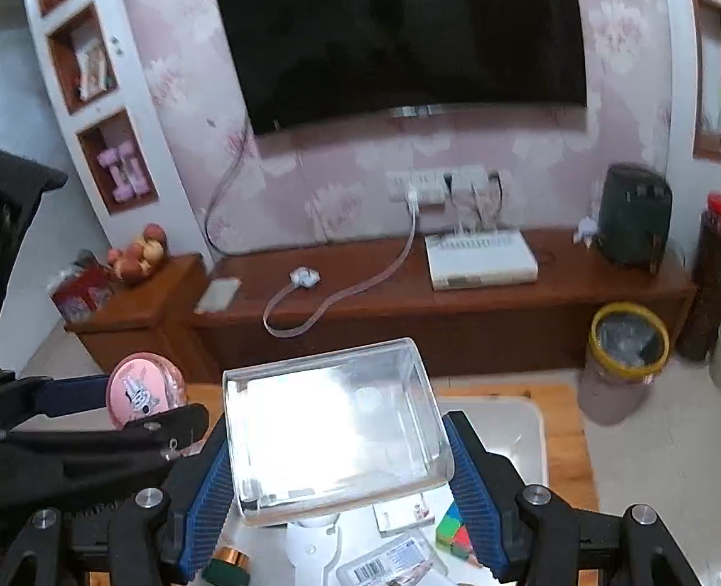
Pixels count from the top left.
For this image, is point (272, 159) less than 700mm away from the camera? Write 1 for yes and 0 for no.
0
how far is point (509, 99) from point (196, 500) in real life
about 1208mm
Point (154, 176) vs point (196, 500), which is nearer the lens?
point (196, 500)
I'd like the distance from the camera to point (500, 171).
about 1186mm
